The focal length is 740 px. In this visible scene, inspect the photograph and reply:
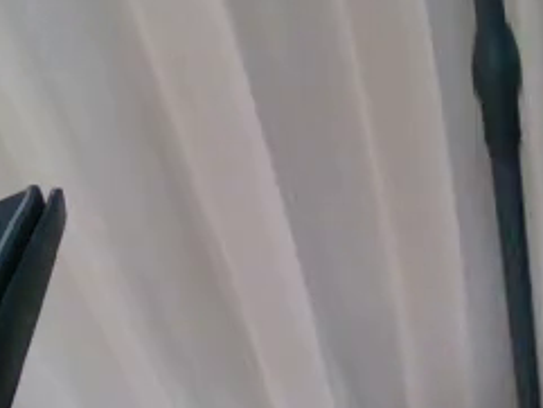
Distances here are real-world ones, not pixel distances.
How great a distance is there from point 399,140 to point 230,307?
1.084ft

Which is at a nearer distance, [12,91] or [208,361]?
[12,91]

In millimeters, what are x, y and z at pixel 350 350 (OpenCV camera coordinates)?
(98, 186, 927)

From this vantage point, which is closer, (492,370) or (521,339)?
(521,339)

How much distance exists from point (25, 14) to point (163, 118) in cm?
18.2

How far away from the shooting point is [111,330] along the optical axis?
3.149 feet

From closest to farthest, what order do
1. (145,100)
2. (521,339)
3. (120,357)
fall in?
1. (521,339)
2. (145,100)
3. (120,357)

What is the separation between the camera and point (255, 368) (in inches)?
40.50

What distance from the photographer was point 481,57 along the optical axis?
1.760 ft

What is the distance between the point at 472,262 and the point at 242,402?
1.317 feet

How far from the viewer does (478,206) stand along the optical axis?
80.8 centimetres

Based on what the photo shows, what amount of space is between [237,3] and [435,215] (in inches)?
12.41

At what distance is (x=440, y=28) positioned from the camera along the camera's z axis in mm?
694

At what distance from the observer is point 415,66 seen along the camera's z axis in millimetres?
723

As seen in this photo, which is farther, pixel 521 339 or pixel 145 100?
pixel 145 100

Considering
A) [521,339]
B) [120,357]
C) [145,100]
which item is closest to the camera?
[521,339]

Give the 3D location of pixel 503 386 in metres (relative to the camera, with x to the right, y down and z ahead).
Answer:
(0.301, 0.238, 0.946)

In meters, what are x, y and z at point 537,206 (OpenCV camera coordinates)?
(0.302, 0.003, 0.840)

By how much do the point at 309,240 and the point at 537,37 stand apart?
31.8cm

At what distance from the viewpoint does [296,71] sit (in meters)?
0.751

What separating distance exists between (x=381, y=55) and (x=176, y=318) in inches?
16.56

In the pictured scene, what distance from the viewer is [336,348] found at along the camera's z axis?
3.002ft

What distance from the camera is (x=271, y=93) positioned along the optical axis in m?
0.746
